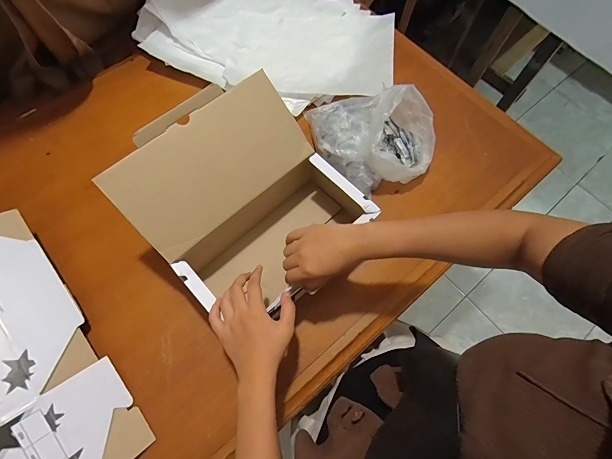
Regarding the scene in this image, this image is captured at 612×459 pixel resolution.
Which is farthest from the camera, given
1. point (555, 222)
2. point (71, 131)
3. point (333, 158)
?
point (71, 131)

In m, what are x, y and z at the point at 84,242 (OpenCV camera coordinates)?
(-0.385, 0.022, 0.561)

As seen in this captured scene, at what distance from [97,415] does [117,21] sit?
0.758 metres

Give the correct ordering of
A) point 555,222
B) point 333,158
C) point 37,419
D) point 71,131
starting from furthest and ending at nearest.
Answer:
point 71,131, point 333,158, point 37,419, point 555,222

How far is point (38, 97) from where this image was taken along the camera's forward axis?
0.679 metres

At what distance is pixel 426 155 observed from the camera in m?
0.601

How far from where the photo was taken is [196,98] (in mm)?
442

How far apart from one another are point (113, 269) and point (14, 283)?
4.98 inches

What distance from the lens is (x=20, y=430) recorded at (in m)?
0.407

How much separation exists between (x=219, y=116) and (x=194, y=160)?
0.074 m

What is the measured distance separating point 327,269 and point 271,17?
624mm

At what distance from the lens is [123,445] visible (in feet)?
1.487

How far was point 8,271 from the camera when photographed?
471 millimetres

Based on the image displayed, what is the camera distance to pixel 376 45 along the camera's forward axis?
2.182 feet

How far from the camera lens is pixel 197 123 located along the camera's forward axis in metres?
0.453

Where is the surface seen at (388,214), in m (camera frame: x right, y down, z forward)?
(0.156, -0.029, 0.613)

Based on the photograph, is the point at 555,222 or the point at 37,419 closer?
the point at 555,222

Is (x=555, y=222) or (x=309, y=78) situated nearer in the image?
(x=555, y=222)

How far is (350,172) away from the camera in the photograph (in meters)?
0.587

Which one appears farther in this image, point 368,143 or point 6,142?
point 6,142

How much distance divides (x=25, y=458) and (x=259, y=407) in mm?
312

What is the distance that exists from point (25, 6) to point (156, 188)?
1.281 feet

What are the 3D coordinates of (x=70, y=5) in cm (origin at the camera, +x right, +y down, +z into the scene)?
(-44.9, -42.6, 61.3)
